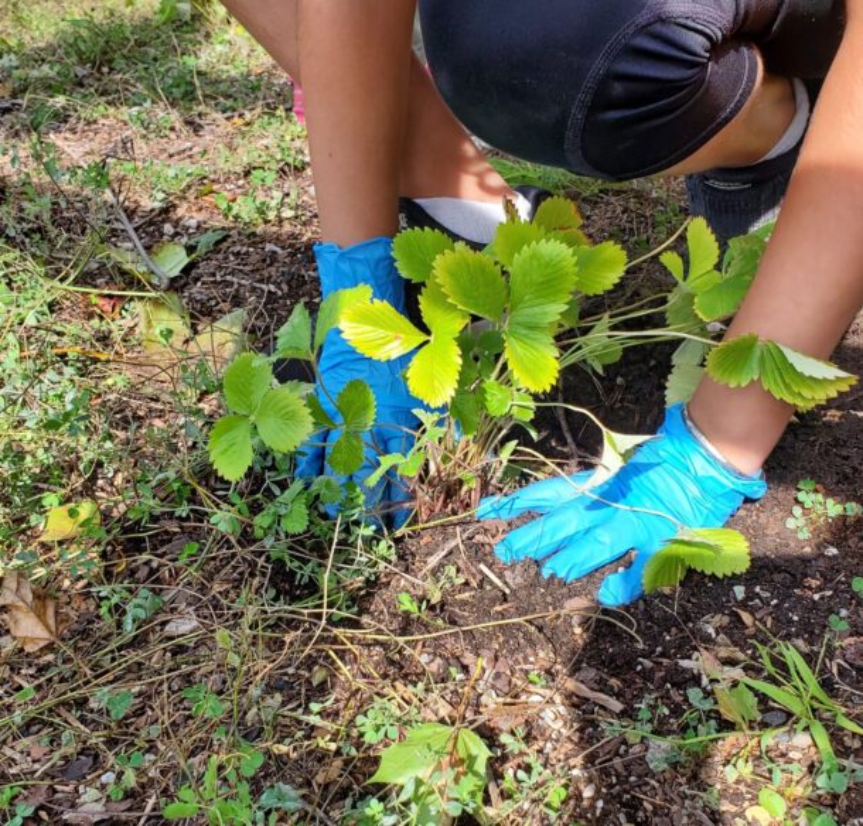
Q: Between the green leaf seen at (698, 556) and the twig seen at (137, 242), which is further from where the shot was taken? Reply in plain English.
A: Between the twig seen at (137, 242) and the green leaf seen at (698, 556), the one lying at greater depth is the twig.
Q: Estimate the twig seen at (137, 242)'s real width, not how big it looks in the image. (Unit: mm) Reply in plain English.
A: The real width of the twig seen at (137, 242) is roughly 7 millimeters.
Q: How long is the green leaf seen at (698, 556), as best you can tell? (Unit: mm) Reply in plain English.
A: Along its longest axis, the green leaf seen at (698, 556) measures 66 millimeters.
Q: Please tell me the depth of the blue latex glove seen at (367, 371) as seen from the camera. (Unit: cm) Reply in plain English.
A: The distance between the lens and the blue latex glove seen at (367, 371) is 88.1 centimeters.
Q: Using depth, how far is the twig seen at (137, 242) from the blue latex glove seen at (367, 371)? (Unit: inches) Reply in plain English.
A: Taking depth into account, the twig seen at (137, 242) and the blue latex glove seen at (367, 371) are 11.4 inches apart.
